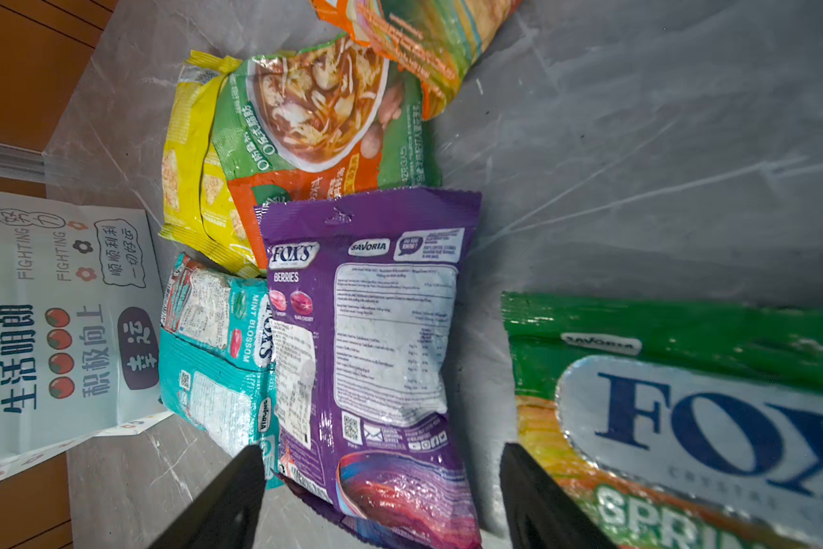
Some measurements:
> With only the camera's flash as light, would the green packet at 682,406 receive more flash light than the bagged purple packet at 364,255?
yes
> To spot the bag at 46,291 near the end of an edge-to-edge sweep of the photo, should the sweep begin at the right or left edge?
right
> Suppose the image is rotated so its left edge becomes the top edge. Would the green packet at 682,406 be above or below the bagged purple packet at 364,255?
below
> If the green packet at 682,406 were packed so it is in the same image column as the bagged purple packet at 364,255, would that mean pushing it left?
yes
> Would a camera move just long enough to touch the bagged purple packet at 364,255 be too short to touch the green packet at 682,406?
no
